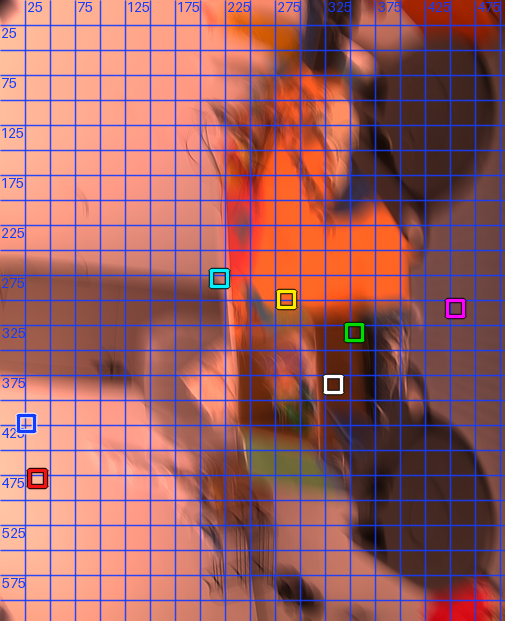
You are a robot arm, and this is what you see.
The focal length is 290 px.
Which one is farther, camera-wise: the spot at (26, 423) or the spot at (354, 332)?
The spot at (26, 423)
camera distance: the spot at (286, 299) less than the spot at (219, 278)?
Yep
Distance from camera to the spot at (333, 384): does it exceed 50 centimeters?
Nope
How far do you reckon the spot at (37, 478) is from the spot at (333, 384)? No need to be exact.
Approx. 216 centimeters
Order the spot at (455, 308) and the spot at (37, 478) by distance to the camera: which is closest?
The spot at (455, 308)
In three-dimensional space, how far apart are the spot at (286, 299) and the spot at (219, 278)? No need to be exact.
Approx. 189 centimeters
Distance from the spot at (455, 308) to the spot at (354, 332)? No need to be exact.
Approx. 33 centimeters
